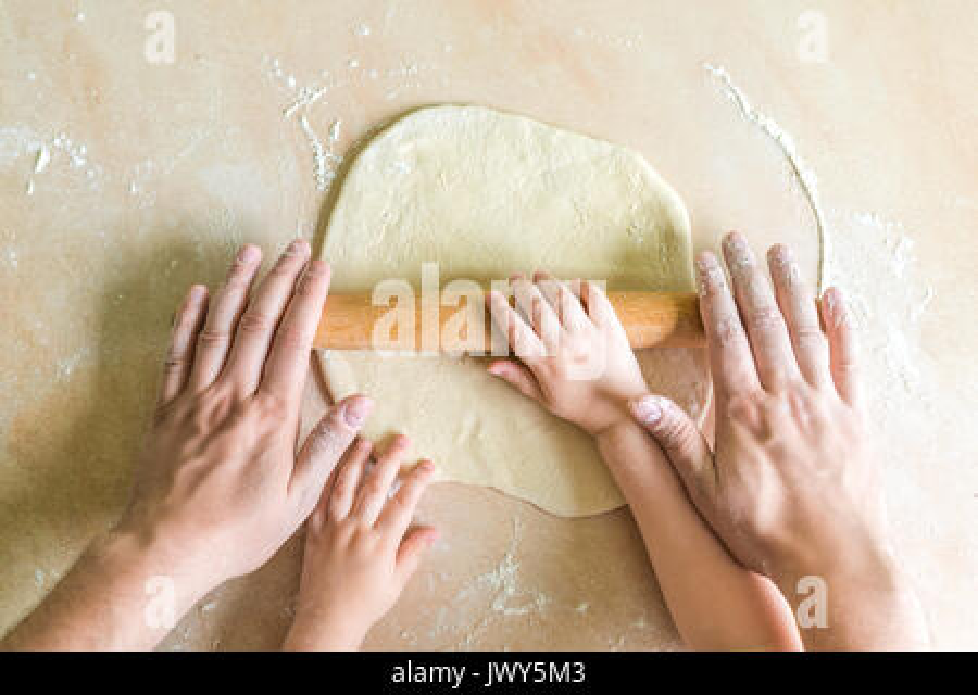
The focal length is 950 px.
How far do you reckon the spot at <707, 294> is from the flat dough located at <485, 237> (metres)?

0.127 m

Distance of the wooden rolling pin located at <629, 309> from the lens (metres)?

0.506 m

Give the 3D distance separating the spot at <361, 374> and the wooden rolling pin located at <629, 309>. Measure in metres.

0.153 m

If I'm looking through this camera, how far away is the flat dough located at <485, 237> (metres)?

0.536 m

